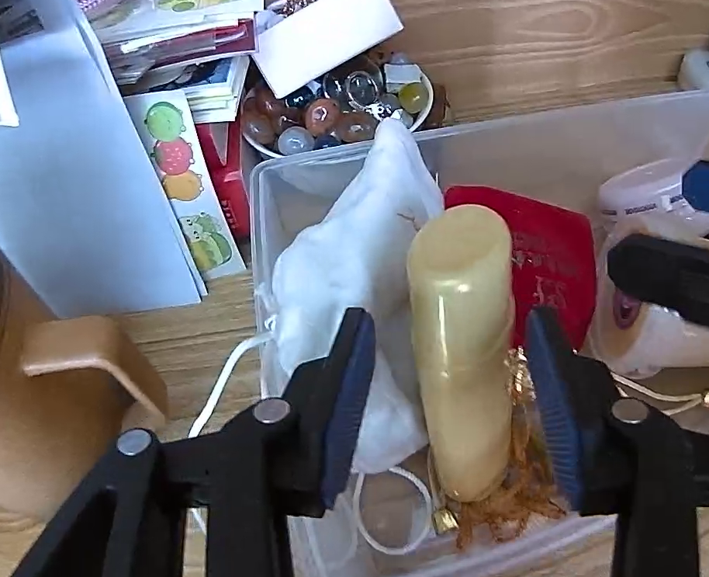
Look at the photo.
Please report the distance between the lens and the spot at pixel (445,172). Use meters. 0.202 m, roughly.
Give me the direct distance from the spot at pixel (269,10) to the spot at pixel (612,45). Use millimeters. About 263 mm, straight-line.
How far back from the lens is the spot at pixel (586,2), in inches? The depth is 10.4 in.
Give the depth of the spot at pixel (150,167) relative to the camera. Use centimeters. Estimated at 18.6 cm.
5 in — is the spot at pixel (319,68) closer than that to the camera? No.
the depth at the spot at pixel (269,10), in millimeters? Somewhere near 223 mm.
